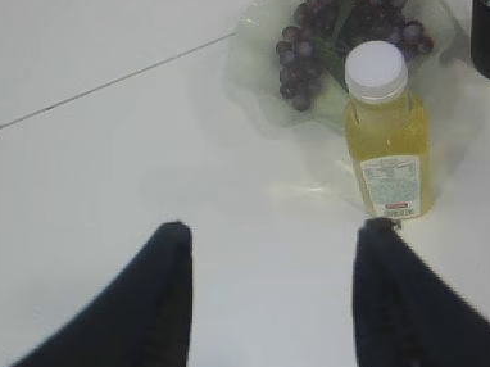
[request] Where does the bottle sit, left or right, with respect to the gripper?
[reply] Right, that's it.
[request] how far forward along the gripper's axis is the bottle relative to the finger tips
I need it in centimeters.
[reply] Around 30.0 centimetres to go.
